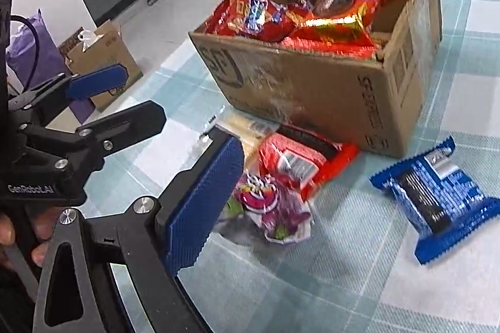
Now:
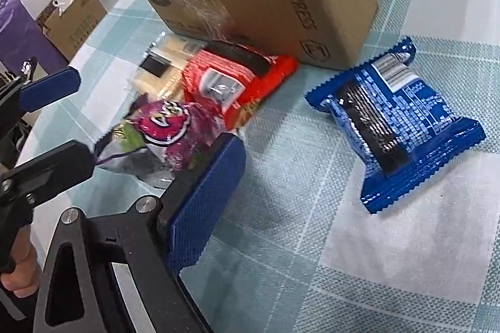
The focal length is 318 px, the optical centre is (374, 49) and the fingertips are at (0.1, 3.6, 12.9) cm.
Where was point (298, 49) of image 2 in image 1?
[361, 141]
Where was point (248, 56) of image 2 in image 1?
[319, 143]
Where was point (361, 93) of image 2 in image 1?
[417, 179]
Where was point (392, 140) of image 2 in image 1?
[441, 212]
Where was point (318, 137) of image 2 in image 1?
[377, 209]
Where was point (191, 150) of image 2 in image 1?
[279, 217]
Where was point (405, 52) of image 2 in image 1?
[448, 147]
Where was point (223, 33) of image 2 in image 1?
[291, 119]
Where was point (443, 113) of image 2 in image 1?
[476, 193]
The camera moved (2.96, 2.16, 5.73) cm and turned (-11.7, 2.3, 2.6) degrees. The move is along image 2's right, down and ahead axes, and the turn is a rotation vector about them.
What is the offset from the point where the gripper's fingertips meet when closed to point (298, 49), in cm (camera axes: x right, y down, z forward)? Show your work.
Match in image 1: (361, 141)
Lens distortion: small
With the camera's turn undone = (361, 141) rotated by (11.7, -2.3, -2.6) degrees = (351, 75)
Disparity in x = 351 - 298 = 53 px
Pixels from centre = 351 - 374 = -23 px
Depth = (focal length * move right - pixels from centre * move ahead) / disparity = (318 * 2.96 - (-23) * 5.73) / 53 = (941.28 - (-131.79)) / 53 = 1073.07 / 53 = 20.2 cm
Right of the camera = (x - centre x) * depth / focal length = (298 - 374) * 20.2 / 318 = -4.8 cm
Down from the camera = (y - centre y) * depth / focal length = (49 - 49) * 20.2 / 318 = 0.0 cm
From the fingertips = (right, down, depth) - fingertips = (-4.8, 0.0, 20.2) - (0.1, 3.6, 12.9) = (-4.9, -3.6, 7.3) cm
Between the fingers? no
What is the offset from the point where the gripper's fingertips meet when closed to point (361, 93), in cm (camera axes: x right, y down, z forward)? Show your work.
Match in image 1: (417, 179)
Lens distortion: too large to triangulate
Depth by eye ≈ 15.5 cm
Right of the camera = (x - centre x) * depth / focal length = (361 - 374) * 15.5 / 318 = -0.6 cm
Down from the camera = (y - centre y) * depth / focal length = (93 - 49) * 15.5 / 318 = 2.1 cm
From the fingertips = (right, down, depth) - fingertips = (-0.6, 2.1, 15.5) - (0.1, 3.6, 12.9) = (-0.7, -1.5, 2.6) cm
Between the fingers? no
